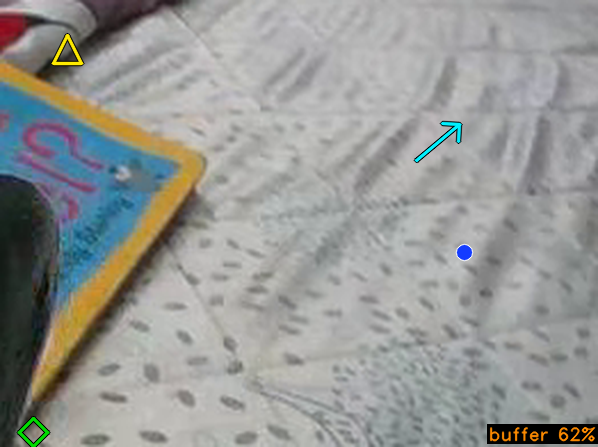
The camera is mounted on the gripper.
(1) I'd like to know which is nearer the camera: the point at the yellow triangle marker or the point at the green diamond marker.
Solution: the point at the green diamond marker
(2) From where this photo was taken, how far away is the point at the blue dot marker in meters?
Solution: 0.430 m
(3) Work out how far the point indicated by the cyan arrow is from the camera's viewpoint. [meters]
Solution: 0.555 m
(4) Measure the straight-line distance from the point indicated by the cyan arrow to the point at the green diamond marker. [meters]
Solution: 0.344 m
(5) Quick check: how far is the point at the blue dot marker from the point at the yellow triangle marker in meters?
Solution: 0.236 m
